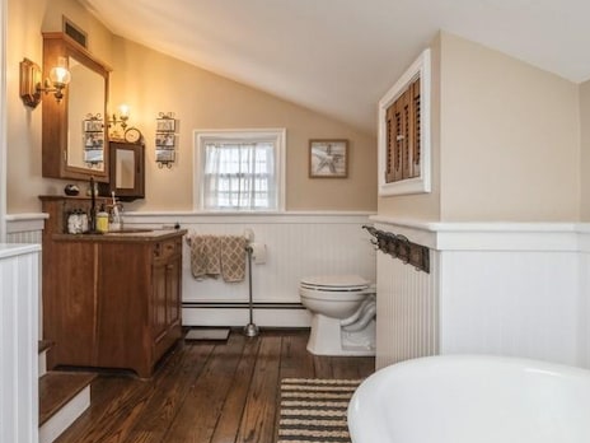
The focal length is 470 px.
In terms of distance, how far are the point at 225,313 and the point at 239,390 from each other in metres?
1.29

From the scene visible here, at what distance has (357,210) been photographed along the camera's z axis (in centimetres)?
389

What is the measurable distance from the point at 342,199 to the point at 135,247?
1.82m

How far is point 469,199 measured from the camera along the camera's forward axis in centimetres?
164

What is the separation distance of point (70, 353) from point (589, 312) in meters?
2.57

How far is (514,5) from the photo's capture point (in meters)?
1.37

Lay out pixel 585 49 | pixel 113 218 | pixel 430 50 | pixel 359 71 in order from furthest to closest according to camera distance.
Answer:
pixel 113 218, pixel 359 71, pixel 430 50, pixel 585 49

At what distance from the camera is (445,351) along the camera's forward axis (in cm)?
165

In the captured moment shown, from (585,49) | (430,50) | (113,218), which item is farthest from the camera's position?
(113,218)

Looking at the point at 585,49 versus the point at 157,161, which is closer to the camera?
the point at 585,49

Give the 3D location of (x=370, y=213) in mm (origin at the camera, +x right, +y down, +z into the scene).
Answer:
(609, -71, 3867)

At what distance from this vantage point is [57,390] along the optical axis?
2054mm

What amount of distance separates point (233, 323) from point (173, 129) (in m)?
1.68

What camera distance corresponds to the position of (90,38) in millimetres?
3253

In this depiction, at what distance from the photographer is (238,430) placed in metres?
2.09

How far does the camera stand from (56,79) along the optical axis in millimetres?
2587

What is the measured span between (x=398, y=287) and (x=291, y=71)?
1434 millimetres

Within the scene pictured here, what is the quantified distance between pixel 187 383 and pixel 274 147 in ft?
6.65

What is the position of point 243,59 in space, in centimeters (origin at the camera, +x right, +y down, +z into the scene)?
(-33, -104, 293)

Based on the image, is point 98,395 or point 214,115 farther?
point 214,115

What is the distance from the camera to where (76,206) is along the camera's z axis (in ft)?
9.55

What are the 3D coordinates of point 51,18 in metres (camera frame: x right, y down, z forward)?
(-1.50, -1.25, 2.72)

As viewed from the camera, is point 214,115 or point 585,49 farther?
point 214,115
